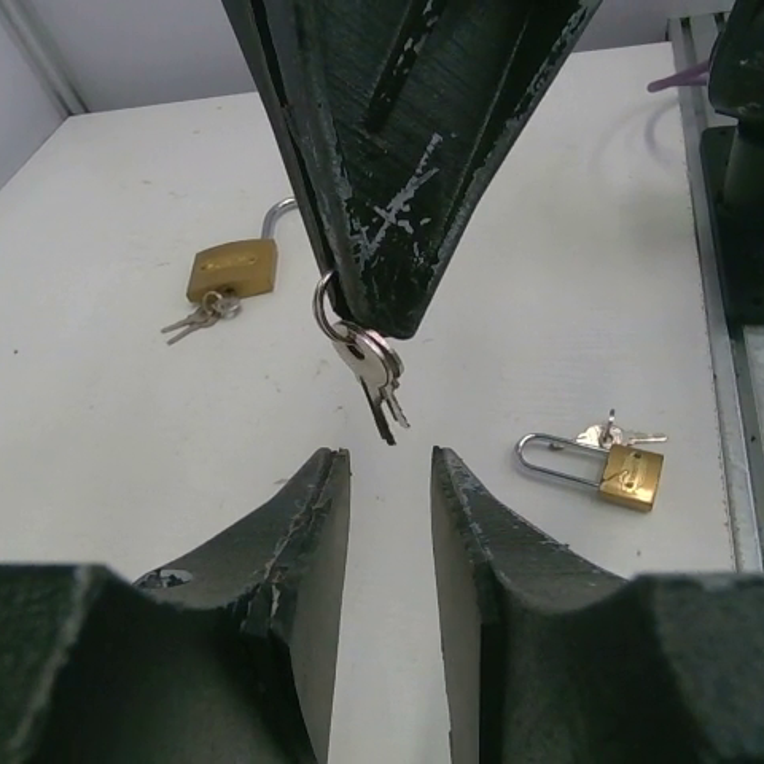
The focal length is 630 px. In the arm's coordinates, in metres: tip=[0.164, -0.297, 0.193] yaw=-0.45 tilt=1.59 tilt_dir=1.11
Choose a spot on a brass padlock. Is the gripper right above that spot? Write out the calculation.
Brass padlock: pixel (629, 484)
Spot straight below the gripper: (387, 463)
Gap right in the picture ≈ 0.084 m
Gap up in the picture ≈ 0.082 m (measured parallel to the ground, though from here the point appears below the landing spot)
Picture right, in the arm's axes = (cos(yaw), sin(yaw)) = (cos(-0.45), sin(-0.45)) = (0.900, -0.435)
Picture up, in the arm's axes = (-sin(yaw), cos(yaw)) = (0.435, 0.900)
Move = gap right × picture right + gap up × picture up = 0.084 × (0.900, -0.435) + 0.082 × (0.435, 0.900) = (0.111, 0.037) m
New position = tip + move = (0.164, -0.297) + (0.111, 0.037) = (0.275, -0.260) m
Distance to move = √(0.111² + 0.037²) = 0.117 m
Lined up (within 0.02 m)? 0.117 ≥ 0.02, so no
